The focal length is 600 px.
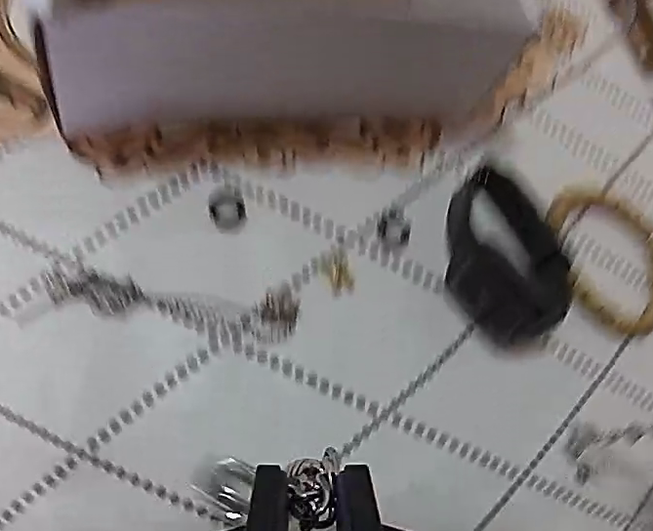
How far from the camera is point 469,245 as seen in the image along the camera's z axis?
0.23 metres

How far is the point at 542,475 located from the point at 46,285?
8.11 inches

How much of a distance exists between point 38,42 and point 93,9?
0.02 meters

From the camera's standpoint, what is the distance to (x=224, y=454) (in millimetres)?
195

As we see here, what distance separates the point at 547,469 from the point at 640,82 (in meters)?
0.26

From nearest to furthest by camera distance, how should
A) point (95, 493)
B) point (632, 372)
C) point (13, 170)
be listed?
point (95, 493) → point (13, 170) → point (632, 372)

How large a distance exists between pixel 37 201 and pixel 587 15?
34.8 centimetres

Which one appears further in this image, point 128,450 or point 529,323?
point 529,323

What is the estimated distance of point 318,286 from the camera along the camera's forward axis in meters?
0.23

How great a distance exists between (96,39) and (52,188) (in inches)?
2.46

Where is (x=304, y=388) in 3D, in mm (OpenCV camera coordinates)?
(-8, 44, 211)

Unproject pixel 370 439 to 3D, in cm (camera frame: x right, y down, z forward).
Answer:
(1.6, 6.3, 21.0)

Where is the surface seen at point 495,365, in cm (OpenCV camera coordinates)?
(6.9, 4.0, 23.5)

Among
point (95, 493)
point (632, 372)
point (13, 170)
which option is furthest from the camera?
point (632, 372)

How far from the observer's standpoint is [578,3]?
0.35m

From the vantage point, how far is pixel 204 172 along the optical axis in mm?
232

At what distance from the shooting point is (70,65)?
19.1 cm

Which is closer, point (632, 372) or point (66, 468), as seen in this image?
point (66, 468)

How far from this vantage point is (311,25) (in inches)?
8.02

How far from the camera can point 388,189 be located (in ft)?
0.82

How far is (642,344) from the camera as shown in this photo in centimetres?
26.1

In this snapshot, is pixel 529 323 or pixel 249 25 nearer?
pixel 249 25

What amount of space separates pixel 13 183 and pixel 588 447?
0.26 m
